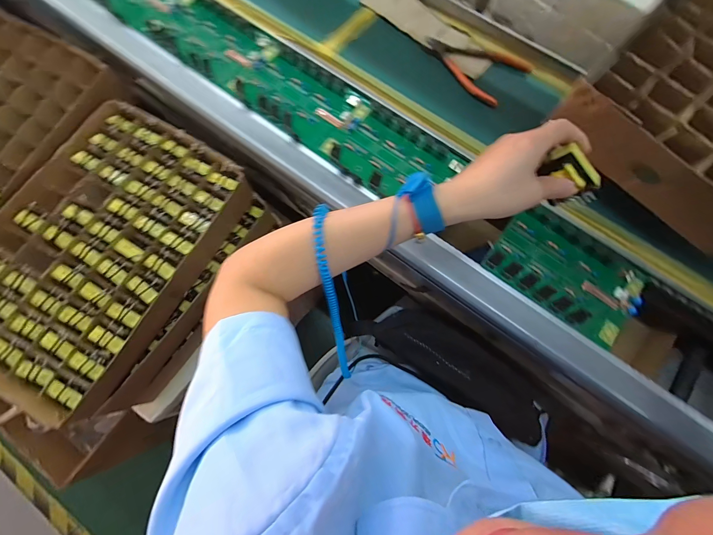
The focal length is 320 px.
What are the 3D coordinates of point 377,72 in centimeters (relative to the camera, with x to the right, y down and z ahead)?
(3.3, -30.7, 50.2)

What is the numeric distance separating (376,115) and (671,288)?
45.4 cm

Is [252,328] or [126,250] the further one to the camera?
[126,250]

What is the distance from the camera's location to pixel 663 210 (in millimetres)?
369

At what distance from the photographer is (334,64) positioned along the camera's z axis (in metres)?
0.480

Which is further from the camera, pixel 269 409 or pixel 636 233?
pixel 636 233

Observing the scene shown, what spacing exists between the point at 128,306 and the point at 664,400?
0.666m

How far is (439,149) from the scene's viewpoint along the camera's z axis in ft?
1.477

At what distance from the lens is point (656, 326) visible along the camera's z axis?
19.09 inches

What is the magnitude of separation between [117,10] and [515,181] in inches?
26.40

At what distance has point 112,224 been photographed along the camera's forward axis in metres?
0.449

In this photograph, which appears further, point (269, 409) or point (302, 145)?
point (302, 145)

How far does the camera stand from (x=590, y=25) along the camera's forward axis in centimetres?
48.3

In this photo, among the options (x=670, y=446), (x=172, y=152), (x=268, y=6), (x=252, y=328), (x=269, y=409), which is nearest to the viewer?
(x=269, y=409)

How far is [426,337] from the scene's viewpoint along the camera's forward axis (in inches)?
18.87

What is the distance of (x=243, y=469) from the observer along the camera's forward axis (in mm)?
152

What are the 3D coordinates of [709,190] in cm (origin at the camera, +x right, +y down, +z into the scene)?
(35.0, -7.7, 31.5)

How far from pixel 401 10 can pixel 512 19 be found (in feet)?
0.703

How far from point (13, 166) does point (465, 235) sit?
686 mm

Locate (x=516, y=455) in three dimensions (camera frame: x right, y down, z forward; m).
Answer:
(0.149, 0.176, 0.298)

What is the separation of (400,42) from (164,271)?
49.3cm

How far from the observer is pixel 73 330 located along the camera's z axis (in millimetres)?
417

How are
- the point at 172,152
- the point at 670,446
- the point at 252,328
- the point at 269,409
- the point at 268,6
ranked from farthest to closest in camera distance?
1. the point at 268,6
2. the point at 172,152
3. the point at 670,446
4. the point at 252,328
5. the point at 269,409
